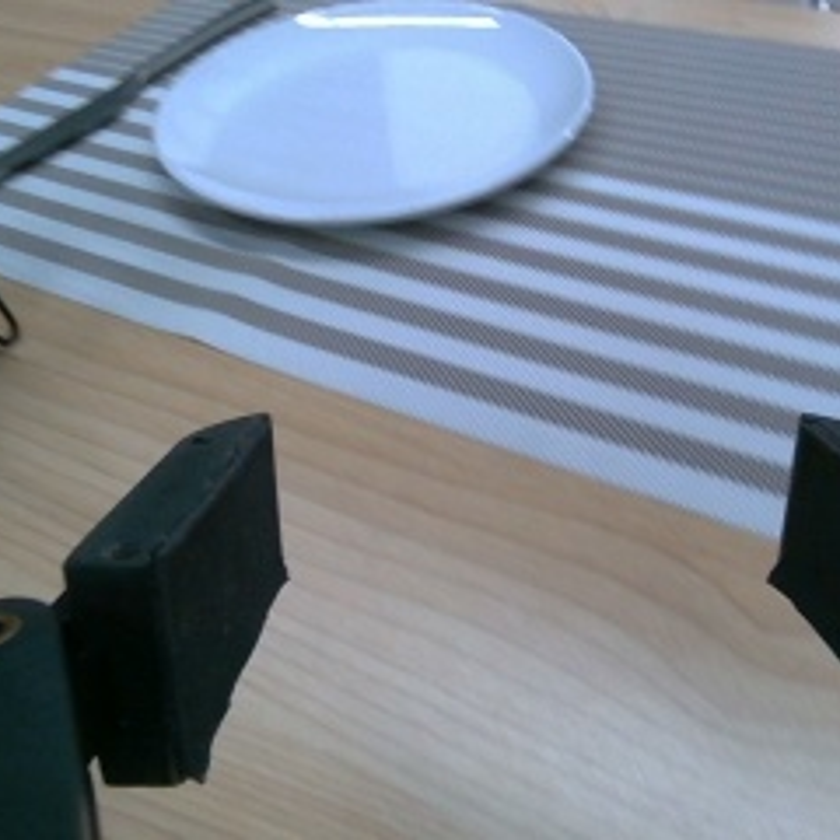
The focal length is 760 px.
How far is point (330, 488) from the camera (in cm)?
23.0
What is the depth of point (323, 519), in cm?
22.3
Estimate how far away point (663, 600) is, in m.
0.200
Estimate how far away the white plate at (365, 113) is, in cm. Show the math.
True size: about 19.6 cm
Opposite edges: (159, 112), (586, 112)
Apparent size = 586 - 159 = 427 px
Depth = focal length * true size / apparent size = 760 * 19.6 / 427 = 34.9 cm
